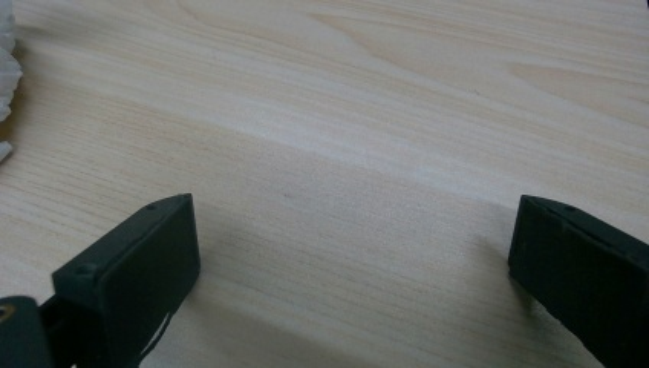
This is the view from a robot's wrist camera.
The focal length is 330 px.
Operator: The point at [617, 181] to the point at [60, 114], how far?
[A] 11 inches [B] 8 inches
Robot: B
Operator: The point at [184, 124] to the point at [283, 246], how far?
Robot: 2 inches
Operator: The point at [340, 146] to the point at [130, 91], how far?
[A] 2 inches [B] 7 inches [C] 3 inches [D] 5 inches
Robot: C
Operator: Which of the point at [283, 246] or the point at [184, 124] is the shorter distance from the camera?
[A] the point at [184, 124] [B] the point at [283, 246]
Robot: B
